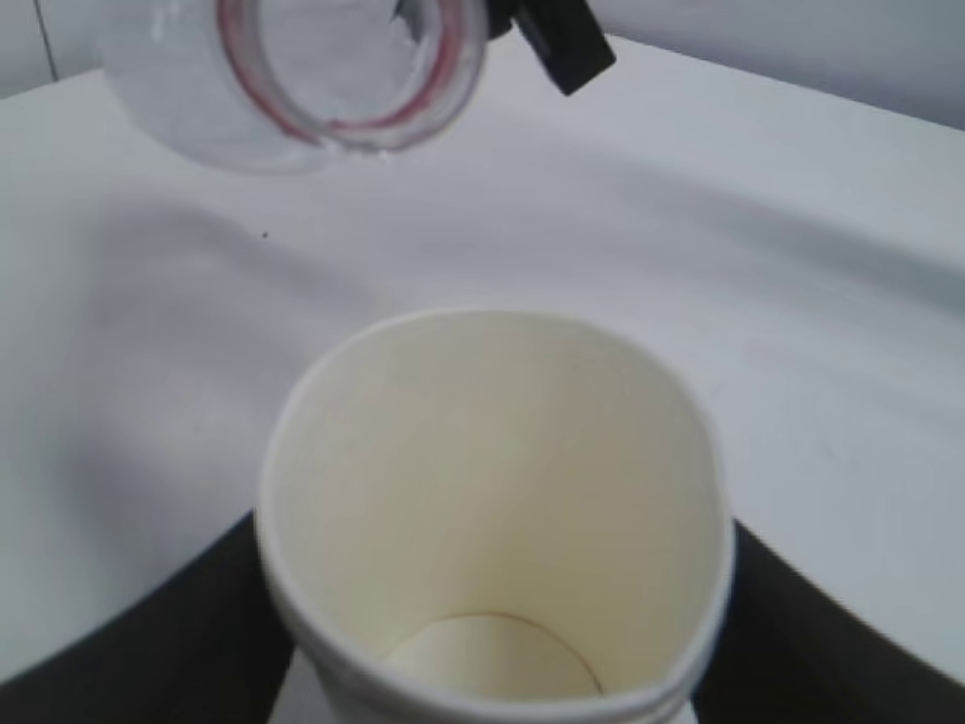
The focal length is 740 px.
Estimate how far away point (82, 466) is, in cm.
23.5
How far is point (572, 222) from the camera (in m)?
0.396
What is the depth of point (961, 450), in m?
0.286
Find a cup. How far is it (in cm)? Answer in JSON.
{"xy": [493, 521], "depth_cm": 14.9}
